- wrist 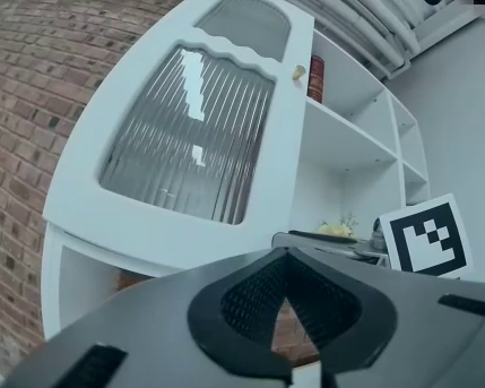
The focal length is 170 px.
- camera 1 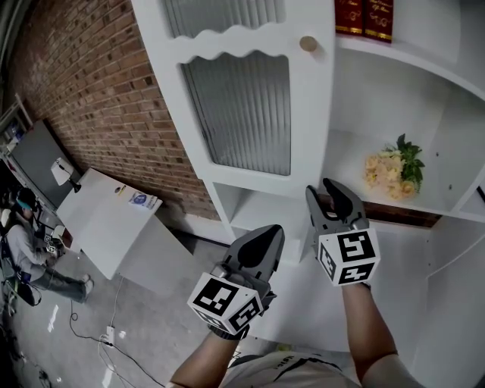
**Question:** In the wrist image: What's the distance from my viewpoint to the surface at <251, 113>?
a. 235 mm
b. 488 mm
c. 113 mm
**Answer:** a

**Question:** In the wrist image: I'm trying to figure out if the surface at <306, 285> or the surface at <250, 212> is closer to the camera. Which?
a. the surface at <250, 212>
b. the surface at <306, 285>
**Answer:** b

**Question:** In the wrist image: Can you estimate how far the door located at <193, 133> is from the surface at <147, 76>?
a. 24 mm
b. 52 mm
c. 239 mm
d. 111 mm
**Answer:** d

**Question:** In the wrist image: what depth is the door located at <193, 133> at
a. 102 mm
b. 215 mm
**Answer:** b

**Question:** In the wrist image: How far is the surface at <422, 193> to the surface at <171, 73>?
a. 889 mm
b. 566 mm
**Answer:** a

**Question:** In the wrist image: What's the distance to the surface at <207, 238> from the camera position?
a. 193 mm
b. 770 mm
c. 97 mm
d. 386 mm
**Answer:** a

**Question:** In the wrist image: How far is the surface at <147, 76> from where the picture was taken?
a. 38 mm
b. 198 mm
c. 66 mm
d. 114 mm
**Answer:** b

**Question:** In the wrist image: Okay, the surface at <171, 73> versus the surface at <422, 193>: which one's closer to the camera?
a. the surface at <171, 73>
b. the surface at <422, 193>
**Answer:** a

